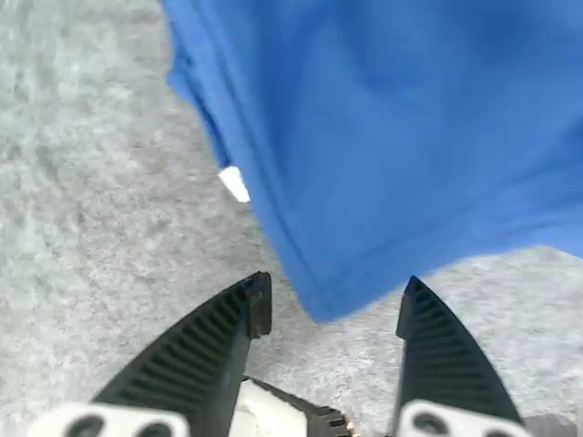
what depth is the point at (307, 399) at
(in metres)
0.269 meters.
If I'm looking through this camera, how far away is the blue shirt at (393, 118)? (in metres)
0.139 meters.
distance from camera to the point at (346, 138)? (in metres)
0.138 meters.
